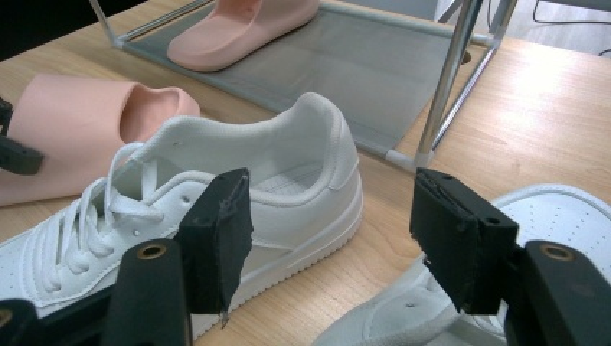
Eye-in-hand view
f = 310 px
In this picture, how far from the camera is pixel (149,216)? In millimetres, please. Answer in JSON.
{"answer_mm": 150}
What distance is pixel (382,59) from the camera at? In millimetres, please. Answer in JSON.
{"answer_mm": 398}
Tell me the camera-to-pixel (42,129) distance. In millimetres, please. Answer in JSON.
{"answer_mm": 246}
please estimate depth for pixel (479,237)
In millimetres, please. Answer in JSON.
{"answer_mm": 69}
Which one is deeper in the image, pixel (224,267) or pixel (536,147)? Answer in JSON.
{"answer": "pixel (536,147)"}
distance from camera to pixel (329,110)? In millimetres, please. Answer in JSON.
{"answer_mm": 190}
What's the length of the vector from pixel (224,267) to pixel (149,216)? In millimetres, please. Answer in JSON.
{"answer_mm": 97}
